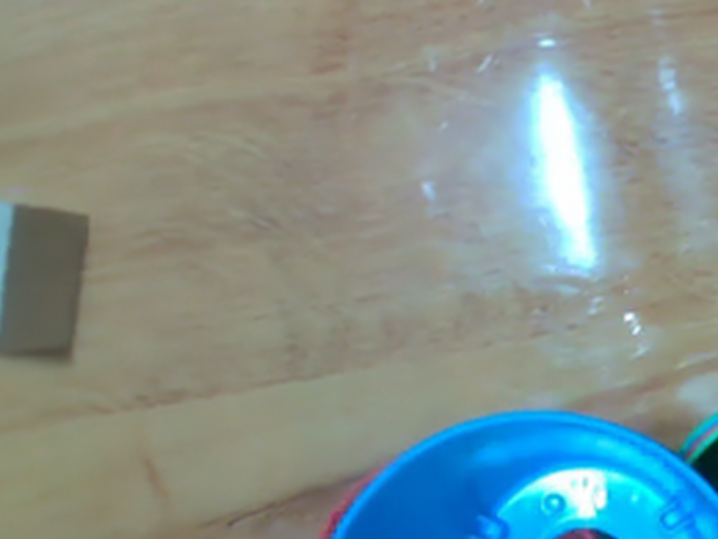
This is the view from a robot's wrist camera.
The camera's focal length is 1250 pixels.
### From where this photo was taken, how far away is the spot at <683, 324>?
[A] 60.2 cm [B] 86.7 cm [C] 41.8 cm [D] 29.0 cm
C

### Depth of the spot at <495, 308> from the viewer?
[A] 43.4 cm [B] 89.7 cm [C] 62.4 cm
A

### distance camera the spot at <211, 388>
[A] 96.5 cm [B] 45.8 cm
B

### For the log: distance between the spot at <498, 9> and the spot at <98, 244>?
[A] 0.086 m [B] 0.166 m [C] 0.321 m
B

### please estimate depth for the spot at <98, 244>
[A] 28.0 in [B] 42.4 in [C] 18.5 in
C

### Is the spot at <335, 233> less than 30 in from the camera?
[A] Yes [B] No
A

